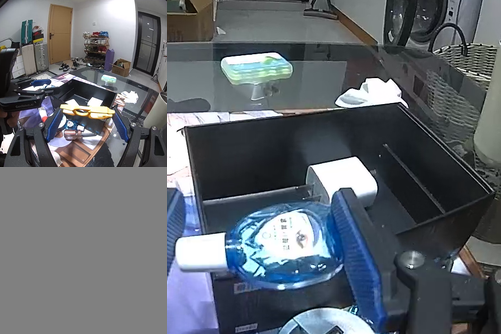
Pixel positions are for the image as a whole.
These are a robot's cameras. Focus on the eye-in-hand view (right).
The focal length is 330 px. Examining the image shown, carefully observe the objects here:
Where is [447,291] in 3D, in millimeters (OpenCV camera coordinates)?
(30, 32, 77)

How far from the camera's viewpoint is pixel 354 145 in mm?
282

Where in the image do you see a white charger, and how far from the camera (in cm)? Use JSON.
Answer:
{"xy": [343, 178], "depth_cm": 25.8}

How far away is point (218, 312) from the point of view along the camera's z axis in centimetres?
14.5

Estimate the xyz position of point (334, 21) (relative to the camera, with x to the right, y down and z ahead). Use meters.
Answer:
(0.036, -1.102, 2.387)

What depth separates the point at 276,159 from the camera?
254 mm

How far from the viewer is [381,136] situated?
0.291 metres

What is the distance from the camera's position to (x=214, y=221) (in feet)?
0.770

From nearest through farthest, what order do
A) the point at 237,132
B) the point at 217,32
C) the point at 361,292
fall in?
the point at 361,292, the point at 237,132, the point at 217,32

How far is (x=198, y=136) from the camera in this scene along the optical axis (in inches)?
8.27

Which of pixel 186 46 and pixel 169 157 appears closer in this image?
pixel 169 157

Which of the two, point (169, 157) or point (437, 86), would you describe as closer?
point (169, 157)

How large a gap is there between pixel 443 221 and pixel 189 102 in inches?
12.40

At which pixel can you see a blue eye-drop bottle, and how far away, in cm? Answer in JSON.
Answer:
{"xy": [283, 247], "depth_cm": 10.5}

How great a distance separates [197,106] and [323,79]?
19.2 cm

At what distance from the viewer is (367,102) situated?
1.333ft

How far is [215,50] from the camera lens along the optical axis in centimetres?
50.6

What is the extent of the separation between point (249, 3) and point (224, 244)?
104.24 inches

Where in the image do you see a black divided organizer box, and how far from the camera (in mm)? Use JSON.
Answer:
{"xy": [472, 186], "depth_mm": 216}

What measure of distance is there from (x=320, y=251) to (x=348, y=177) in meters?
0.154
